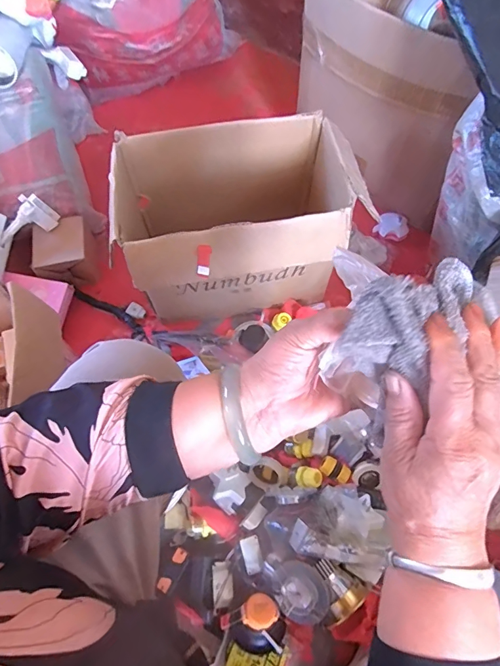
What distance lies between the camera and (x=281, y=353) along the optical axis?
0.30m

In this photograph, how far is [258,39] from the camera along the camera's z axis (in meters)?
1.26

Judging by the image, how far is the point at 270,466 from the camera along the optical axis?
0.77m

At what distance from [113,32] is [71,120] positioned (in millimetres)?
237

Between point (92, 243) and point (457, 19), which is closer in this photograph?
point (457, 19)

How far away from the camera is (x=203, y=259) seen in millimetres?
657

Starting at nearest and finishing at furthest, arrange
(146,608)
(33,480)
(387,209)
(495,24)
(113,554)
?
1. (33,480)
2. (146,608)
3. (113,554)
4. (495,24)
5. (387,209)

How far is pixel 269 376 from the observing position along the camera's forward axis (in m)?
0.30

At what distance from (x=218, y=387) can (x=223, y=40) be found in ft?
4.00

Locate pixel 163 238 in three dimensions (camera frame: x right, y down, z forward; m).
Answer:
(-0.128, -0.138, 0.623)

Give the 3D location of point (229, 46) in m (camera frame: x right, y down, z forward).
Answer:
(-0.058, -0.826, 1.219)

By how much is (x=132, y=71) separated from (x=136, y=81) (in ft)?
0.19

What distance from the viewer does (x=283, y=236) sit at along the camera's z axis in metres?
0.65

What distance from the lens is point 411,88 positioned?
2.311 feet

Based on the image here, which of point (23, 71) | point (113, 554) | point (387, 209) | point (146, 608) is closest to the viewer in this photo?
point (146, 608)

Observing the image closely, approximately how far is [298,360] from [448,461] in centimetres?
11.0

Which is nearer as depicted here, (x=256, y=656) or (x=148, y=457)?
(x=148, y=457)

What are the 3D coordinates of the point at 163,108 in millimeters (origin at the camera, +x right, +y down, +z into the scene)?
(-262, -677, 1276)

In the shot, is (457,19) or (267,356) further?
(457,19)

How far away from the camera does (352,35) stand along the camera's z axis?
699 millimetres

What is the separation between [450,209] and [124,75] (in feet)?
2.84

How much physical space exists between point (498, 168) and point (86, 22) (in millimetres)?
919

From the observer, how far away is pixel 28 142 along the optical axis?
85.0 cm
